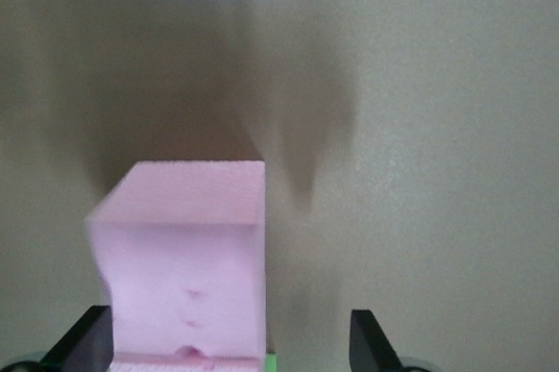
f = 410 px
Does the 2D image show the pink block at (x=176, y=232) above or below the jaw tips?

Above

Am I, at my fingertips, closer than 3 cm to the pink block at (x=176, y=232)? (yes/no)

No

